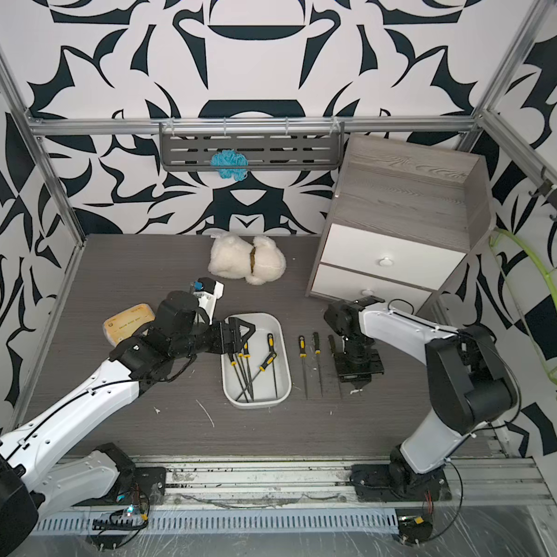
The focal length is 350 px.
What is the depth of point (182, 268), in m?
1.113
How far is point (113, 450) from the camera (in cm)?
67.9
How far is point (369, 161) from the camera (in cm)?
95.4
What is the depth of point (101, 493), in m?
0.616
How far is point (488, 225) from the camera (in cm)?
71.2
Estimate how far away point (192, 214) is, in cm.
119.3
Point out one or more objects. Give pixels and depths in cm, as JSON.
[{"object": "white plush toy", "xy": [260, 262], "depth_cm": 105.0}, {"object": "white perforated cable duct", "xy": [352, 518], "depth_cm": 71.9}, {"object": "teal crumpled cloth", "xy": [228, 163], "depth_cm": 92.5}]
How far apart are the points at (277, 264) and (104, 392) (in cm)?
66.2
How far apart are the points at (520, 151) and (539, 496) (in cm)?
75.1
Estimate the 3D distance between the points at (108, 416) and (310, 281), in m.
0.674
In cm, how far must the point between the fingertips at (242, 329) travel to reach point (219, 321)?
11.3
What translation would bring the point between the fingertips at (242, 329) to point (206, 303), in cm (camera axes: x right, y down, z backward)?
-7.4, -6.1, 6.3
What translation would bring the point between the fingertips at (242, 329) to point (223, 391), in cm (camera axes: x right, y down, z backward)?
-4.4, 15.7, -6.6
